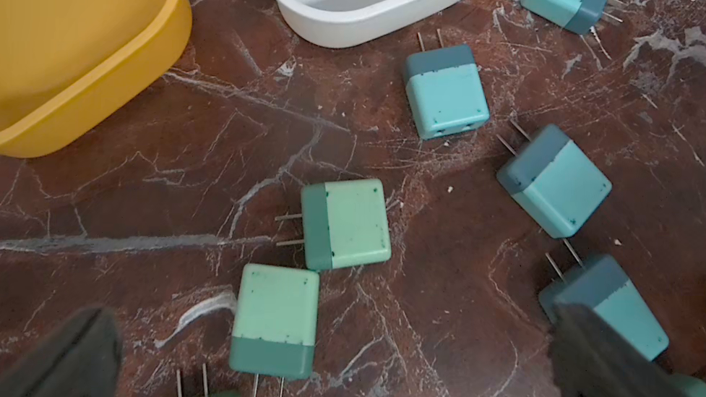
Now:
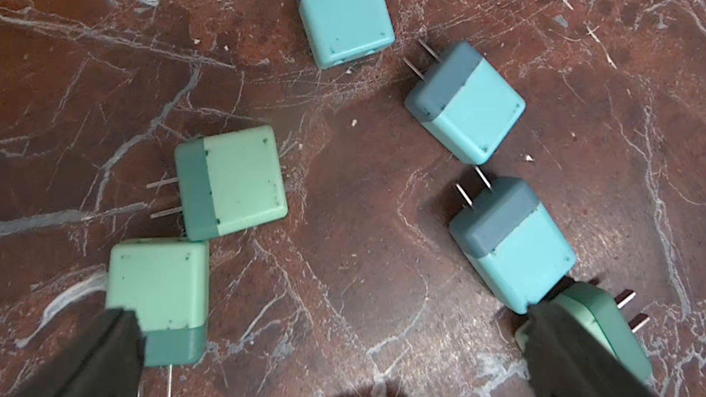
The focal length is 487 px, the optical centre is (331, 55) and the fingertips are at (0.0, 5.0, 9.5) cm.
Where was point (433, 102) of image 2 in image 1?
[523, 174]
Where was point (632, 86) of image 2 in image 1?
out of view
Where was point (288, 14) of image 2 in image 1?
[396, 91]
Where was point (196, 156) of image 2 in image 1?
[318, 196]
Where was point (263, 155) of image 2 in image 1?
[373, 202]
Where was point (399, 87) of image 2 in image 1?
[491, 162]
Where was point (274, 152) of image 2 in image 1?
[382, 202]
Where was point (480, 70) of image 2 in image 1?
[568, 149]
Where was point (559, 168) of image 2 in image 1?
[649, 255]
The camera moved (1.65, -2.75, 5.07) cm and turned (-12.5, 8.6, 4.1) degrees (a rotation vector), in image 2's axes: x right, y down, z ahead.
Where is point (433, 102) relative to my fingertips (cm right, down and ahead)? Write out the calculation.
Same point in image 1: (523, 174)
Lens distortion: small, but non-square pixels can throw off triangulation
Depth ≈ 23.8 cm
Right of the camera = (x − centre x) × depth ÷ focal length = (433 − 331) × 23.8 ÷ 487 = 5.0 cm
Down from the camera = (y − centre y) × depth ÷ focal length = (102 − 55) × 23.8 ÷ 487 = 2.3 cm
From the fingertips = (right, down, depth) − fingertips = (5.0, 2.3, 23.8) − (0.0, 5.0, 9.5) = (5.0, -2.7, 14.3) cm
Would closing now pinch that exact spot? no
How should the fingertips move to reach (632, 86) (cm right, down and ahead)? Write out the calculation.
Same point in image 1: out of view, so can't triangulate
Depth ≈ 28.2 cm
Right of the camera = (x − centre x) × depth ÷ focal length = (632 − 331) × 28.2 ÷ 487 = 17.4 cm
Down from the camera = (y − centre y) × depth ÷ focal length = (86 − 55) × 28.2 ÷ 487 = 1.8 cm
From the fingertips = (right, down, depth) − fingertips = (17.4, 1.8, 28.2) − (0.0, 5.0, 9.5) = (17.4, -3.2, 18.7) cm
Would closing now pinch that exact spot? no
